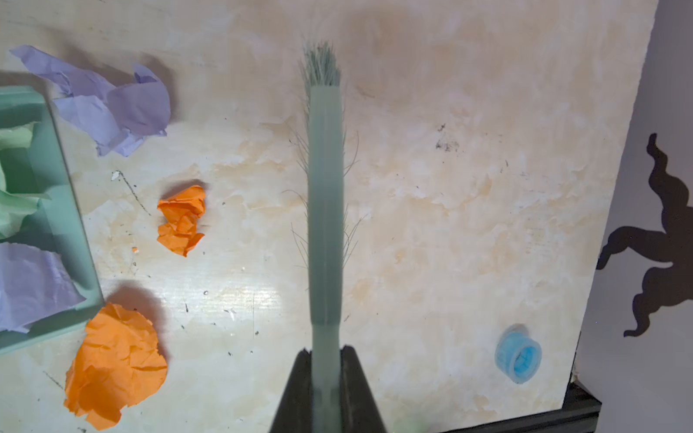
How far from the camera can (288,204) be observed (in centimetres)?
23.6

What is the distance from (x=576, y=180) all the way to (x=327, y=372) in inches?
15.58

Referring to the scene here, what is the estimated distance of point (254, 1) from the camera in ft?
0.645

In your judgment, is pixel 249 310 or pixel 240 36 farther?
pixel 249 310

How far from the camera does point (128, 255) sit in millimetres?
199

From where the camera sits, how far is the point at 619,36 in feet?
1.114

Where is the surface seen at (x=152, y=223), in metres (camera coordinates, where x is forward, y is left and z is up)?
(0.201, 0.140, -0.004)

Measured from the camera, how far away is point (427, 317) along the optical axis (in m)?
0.313

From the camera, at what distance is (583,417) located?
0.456 meters

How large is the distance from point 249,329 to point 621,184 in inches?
20.64

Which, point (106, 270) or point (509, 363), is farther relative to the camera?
point (509, 363)

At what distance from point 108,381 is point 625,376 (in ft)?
1.954

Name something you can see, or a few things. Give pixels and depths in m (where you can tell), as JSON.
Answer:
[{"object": "teal brush", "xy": [326, 198]}, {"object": "small orange wad", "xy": [181, 219], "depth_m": 0.197}, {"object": "large orange wad", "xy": [114, 364], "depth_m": 0.199}, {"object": "lavender wad", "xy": [109, 106], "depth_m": 0.153}, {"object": "small blue cap", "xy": [518, 354], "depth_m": 0.354}]

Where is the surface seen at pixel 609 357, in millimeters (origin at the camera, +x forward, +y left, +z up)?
(453, -366, -183)

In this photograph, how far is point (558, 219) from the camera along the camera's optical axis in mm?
359

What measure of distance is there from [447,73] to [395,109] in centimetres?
6.1

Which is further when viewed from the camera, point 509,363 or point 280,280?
point 509,363

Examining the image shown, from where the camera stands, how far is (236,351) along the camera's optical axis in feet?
0.798
